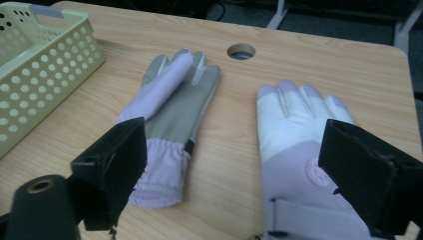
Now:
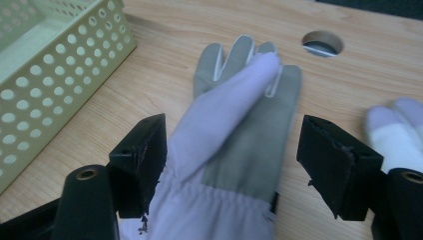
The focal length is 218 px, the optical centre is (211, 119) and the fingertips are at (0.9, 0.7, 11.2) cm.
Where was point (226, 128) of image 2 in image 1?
[156, 101]
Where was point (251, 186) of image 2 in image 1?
[172, 135]
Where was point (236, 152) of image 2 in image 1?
[165, 117]
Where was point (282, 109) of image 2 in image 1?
[201, 91]
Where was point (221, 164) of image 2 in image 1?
[155, 125]
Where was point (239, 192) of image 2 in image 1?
[163, 139]
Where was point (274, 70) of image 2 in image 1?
[190, 64]
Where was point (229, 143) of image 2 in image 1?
[162, 112]
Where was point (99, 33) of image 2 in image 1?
[74, 49]
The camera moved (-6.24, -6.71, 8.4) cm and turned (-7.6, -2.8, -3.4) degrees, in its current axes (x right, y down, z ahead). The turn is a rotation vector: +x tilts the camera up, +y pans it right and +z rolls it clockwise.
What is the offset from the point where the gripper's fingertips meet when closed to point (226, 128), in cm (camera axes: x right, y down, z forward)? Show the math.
Match in image 1: (156, 101)
Lens distortion: small
Without the rotation = (156, 101) rotated by (7.6, 2.8, 3.4) degrees = (168, 69)
Shift in y = 69 − 128 = -59 px
Pixels from centre = 69 − 119 = -50 px
Depth = (focal length × move down − pixels from centre × move ahead) ÷ shift = (218 × (-6.71) − (-50) × 8.4) ÷ (-59) = (-1462.78 − (-420)) ÷ (-59) = -1042.78 ÷ (-59) = 17.7 cm
Right of the camera = (x − centre x) × depth ÷ focal length = (226 − 211) × 17.7 ÷ 218 = 1.2 cm
Down from the camera = (y − centre y) × depth ÷ focal length = (128 − 119) × 17.7 ÷ 218 = 0.7 cm
From the fingertips = (right, down, depth) − fingertips = (1.2, 0.7, 17.7) − (0.9, 0.7, 11.2) = (0.3, 0.0, 6.5) cm
Between the fingers? no
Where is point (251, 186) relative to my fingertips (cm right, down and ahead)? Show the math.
Match in image 1: (172, 135)
Lens distortion: small
Without the rotation = (172, 135) rotated by (7.6, 2.8, 3.4) degrees = (183, 104)
Shift in y = 104 − 186 = -82 px
Pixels from centre = 104 − 119 = -15 px
Depth = (focal length × move down − pixels from centre × move ahead) ÷ shift = (218 × (-6.71) − (-15) × 8.4) ÷ (-82) = (-1462.78 − (-126)) ÷ (-82) = -1336.78 ÷ (-82) = 16.3 cm
Right of the camera = (x − centre x) × depth ÷ focal length = (251 − 211) × 16.3 ÷ 218 = 3.0 cm
Down from the camera = (y − centre y) × depth ÷ focal length = (186 − 119) × 16.3 ÷ 218 = 5.0 cm
From the fingertips = (right, down, depth) − fingertips = (3.0, 5.0, 16.3) − (0.9, 0.7, 11.2) = (2.1, 4.3, 5.1) cm
Between the fingers? no
